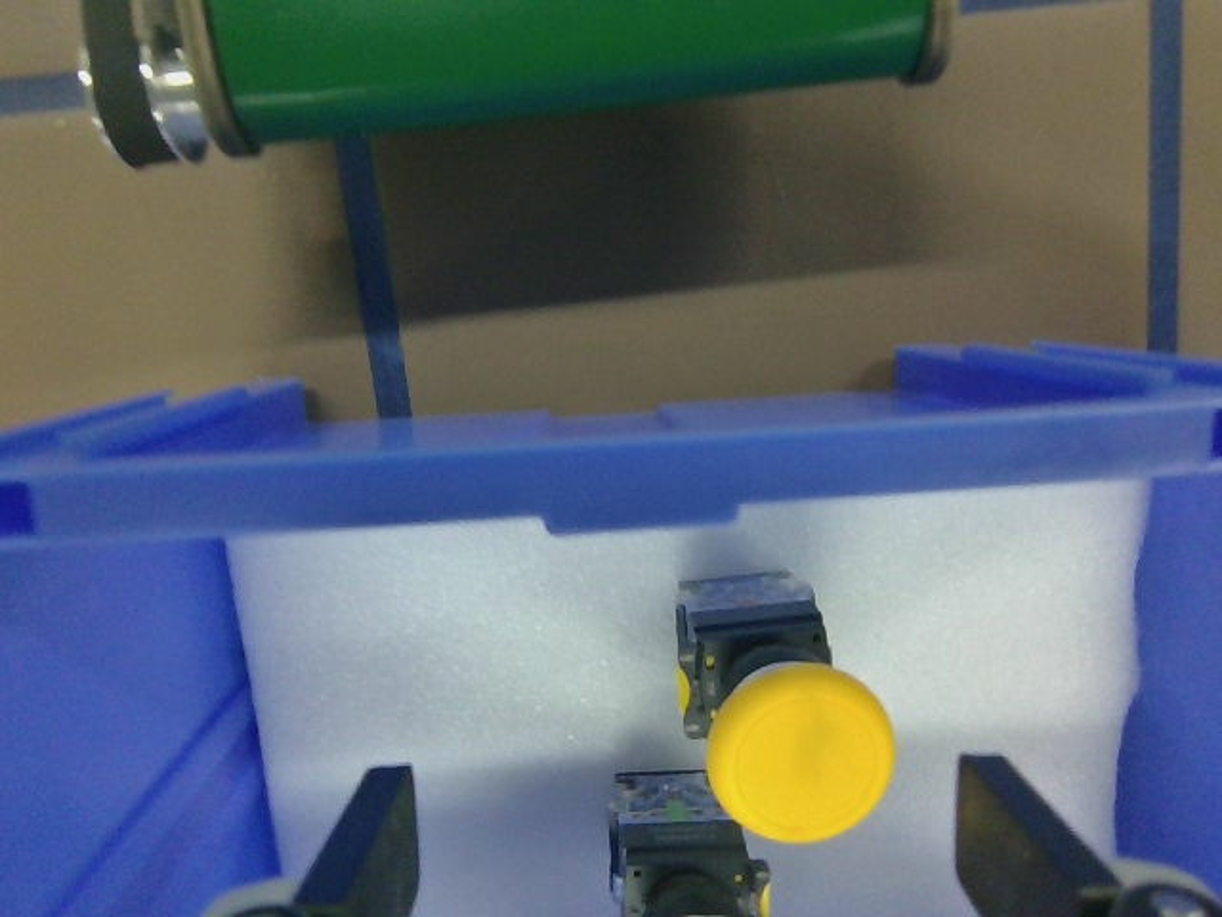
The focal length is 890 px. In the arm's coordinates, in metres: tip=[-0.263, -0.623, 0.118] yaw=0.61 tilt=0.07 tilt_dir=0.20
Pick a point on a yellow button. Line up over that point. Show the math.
Yellow button: at (799, 736)
Going straight down, the gripper lands at: (633, 610)
Error right in the image ≈ 0.028 m
Error up in the image ≈ -0.005 m
Image right, in the arm's axes = (cos(yaw), sin(yaw)) = (cos(0.61), sin(0.61)) = (0.820, 0.573)
Image up, in the arm's axes = (-sin(yaw), cos(yaw)) = (-0.573, 0.820)
Move = error right * image right + error up * image up = 0.028 * (0.820, 0.573) + (-0.005) * (-0.573, 0.820) = (0.026, 0.012) m
Target = tip + move = (-0.263, -0.623) + (0.026, 0.012) = (-0.237, -0.611) m
Distance to move = sqrt(0.026^2 + 0.012^2) = 0.029 m
Lined up before moving (within 0.02 m)? 0.029 >= 0.02, so no
